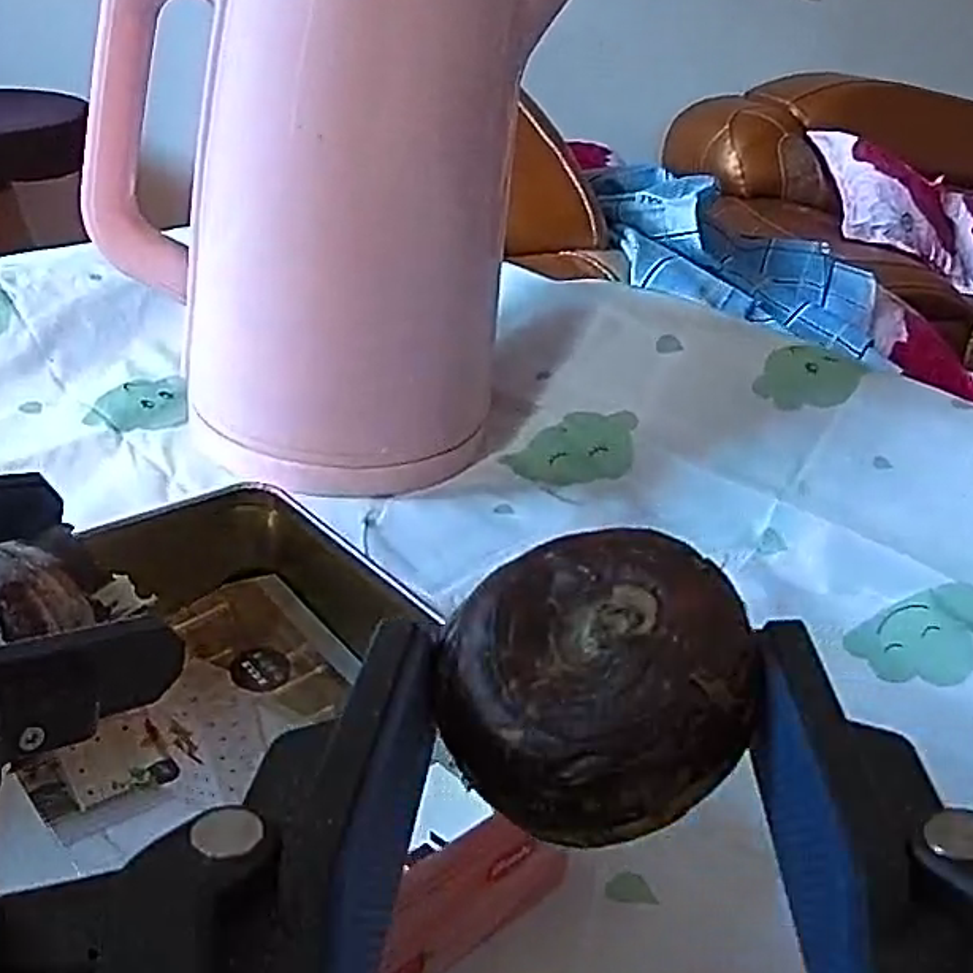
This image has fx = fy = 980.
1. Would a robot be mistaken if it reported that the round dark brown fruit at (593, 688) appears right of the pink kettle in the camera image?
no
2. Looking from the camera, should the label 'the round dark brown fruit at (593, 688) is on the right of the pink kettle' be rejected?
no
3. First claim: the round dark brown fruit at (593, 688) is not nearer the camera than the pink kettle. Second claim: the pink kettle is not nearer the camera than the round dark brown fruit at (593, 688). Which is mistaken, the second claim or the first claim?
the first claim
